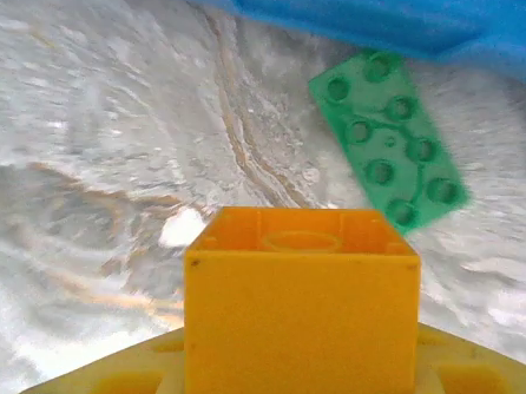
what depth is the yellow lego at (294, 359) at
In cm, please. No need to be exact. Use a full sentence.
The yellow lego at (294, 359) is at a depth of 6 cm.
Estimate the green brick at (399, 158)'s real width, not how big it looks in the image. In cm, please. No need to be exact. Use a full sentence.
The real-world width of the green brick at (399, 158) is close to 3 cm.
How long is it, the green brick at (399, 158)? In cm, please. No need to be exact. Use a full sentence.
The longest visible dimension of the green brick at (399, 158) is 6 cm.
